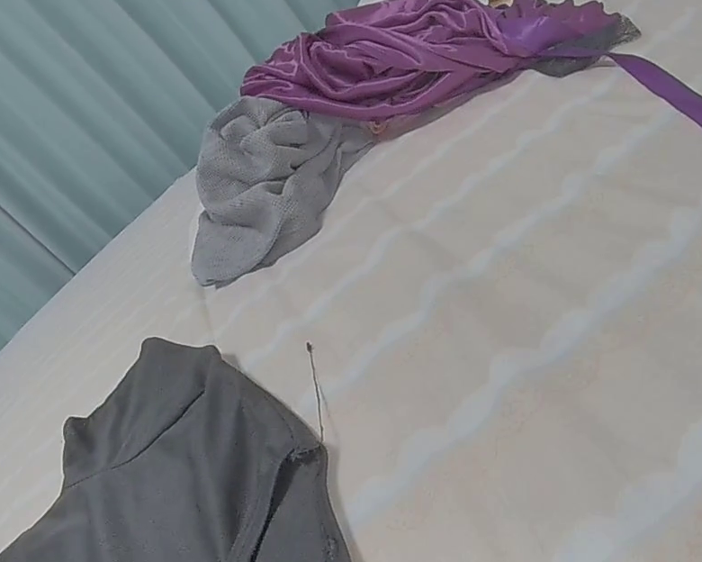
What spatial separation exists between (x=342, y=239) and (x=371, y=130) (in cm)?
19.4

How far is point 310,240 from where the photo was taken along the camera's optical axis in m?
0.416

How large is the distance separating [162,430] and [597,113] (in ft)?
1.251

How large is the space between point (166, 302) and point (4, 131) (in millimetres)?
1320

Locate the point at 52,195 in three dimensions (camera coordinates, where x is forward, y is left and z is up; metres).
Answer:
(1.432, 1.007, 0.340)

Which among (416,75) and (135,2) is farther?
(135,2)

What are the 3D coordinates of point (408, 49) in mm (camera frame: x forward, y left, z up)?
(436, -57, 218)

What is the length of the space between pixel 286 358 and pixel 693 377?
22.1 centimetres

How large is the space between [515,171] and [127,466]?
34.3 centimetres

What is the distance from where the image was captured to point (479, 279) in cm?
25.4

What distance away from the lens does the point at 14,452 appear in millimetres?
477

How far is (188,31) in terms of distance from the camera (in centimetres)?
139.9

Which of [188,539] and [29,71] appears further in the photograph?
[29,71]

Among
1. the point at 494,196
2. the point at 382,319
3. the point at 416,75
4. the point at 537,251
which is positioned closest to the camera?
the point at 537,251

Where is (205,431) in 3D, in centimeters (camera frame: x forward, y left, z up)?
(26.7, 8.9, -9.1)

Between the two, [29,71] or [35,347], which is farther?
[29,71]

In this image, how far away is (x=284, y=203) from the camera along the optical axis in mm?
402

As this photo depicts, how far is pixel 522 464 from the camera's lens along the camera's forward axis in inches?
6.33

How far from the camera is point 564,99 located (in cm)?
35.9

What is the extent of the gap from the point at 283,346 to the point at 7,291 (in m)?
1.718

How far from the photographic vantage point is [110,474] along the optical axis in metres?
0.299

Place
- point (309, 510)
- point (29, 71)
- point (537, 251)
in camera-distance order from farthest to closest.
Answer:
point (29, 71) → point (537, 251) → point (309, 510)

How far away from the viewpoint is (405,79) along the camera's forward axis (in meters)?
0.451
